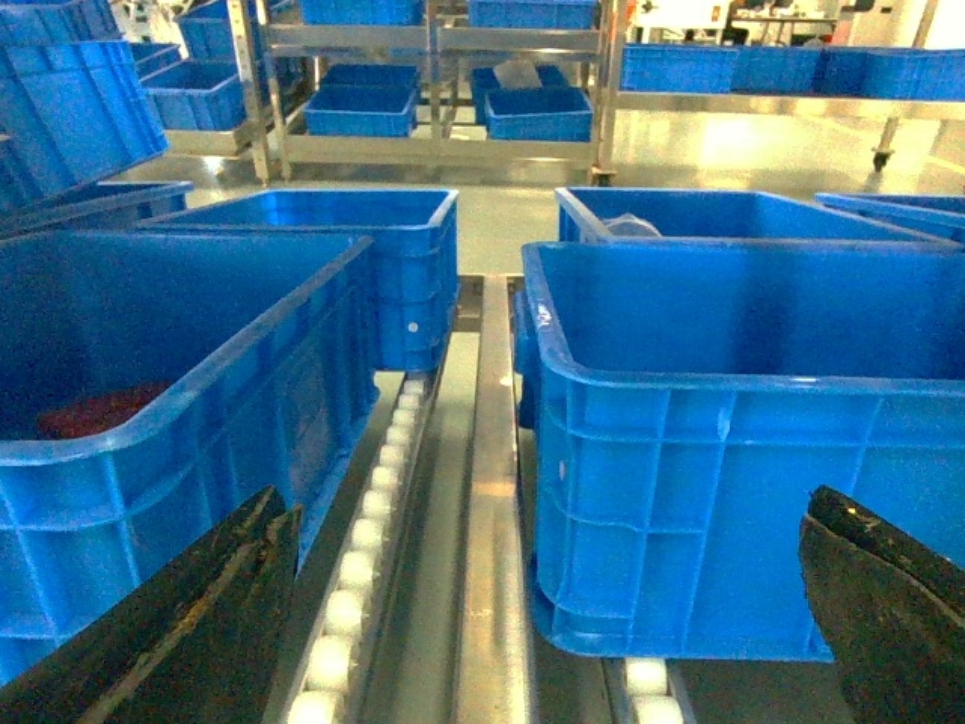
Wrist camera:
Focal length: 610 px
Prompt: Where does the white roller at (333, 652) lie vertically with respect to the gripper's line of approach, according to the wrist camera? Roughly is fine. Reply in plain English.
Response: Go 24 cm down.

Prompt: left or right of the jaws: the white roller at (333, 652)
Reply in plain English.
Response: Easy: left.

Prompt: What distance is the blue box at (658, 506) from the robot's fingertips? Roughly is fine. Reply in plain English.
Response: 20 cm, roughly.

Prompt: Say the depth of the white roller at (333, 652). Roughly is fine. Reply in plain English.
Response: It's roughly 34 cm from the lens.

